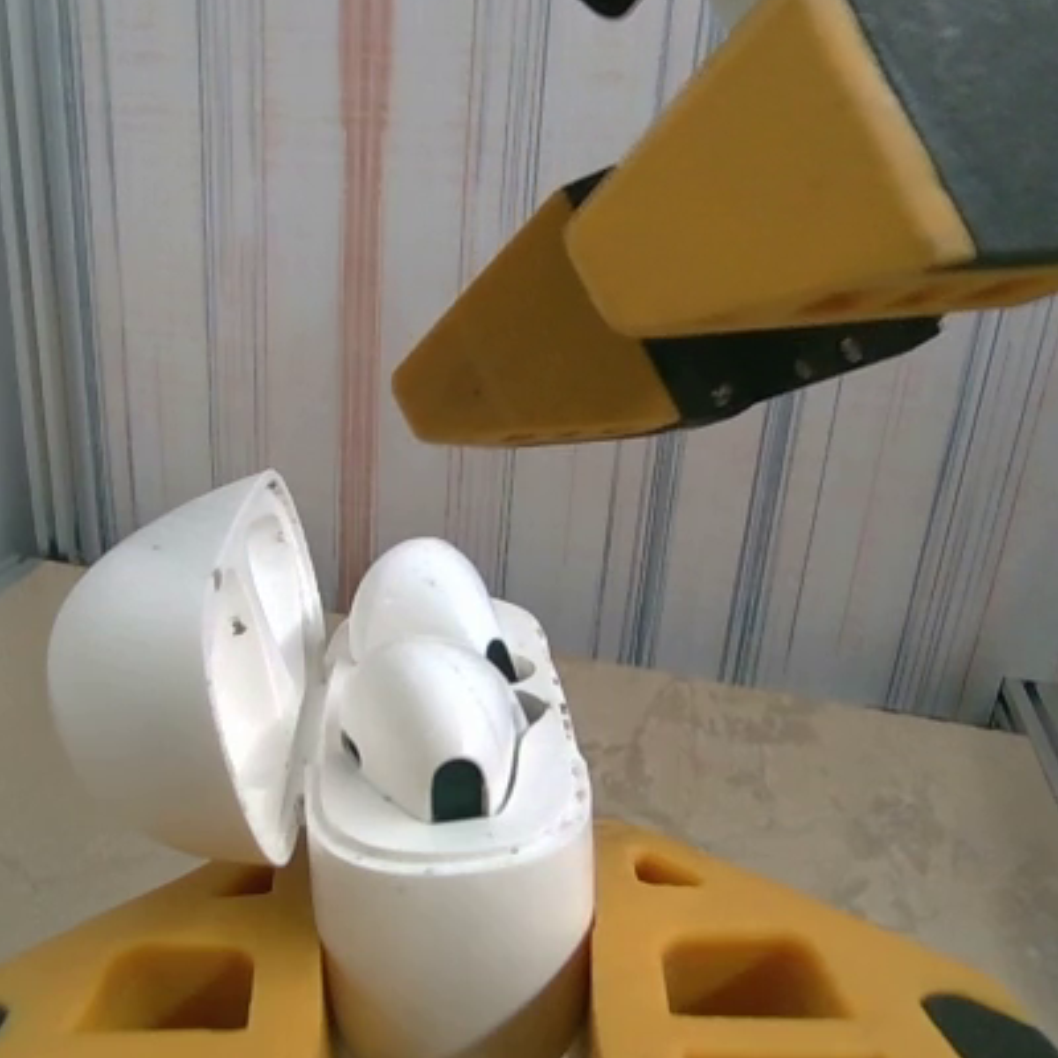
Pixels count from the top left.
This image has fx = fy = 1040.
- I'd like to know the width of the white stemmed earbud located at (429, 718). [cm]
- 1.3 centimeters
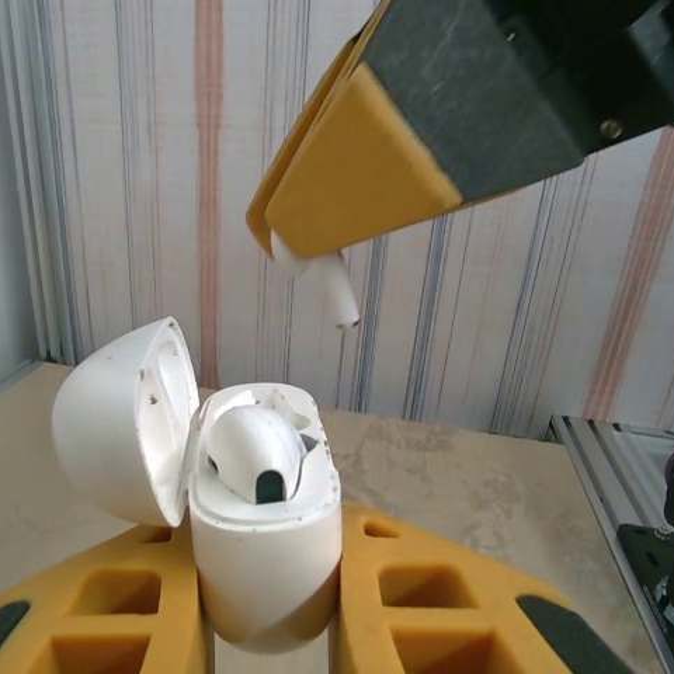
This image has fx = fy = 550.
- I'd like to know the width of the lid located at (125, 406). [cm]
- 2.1 centimeters
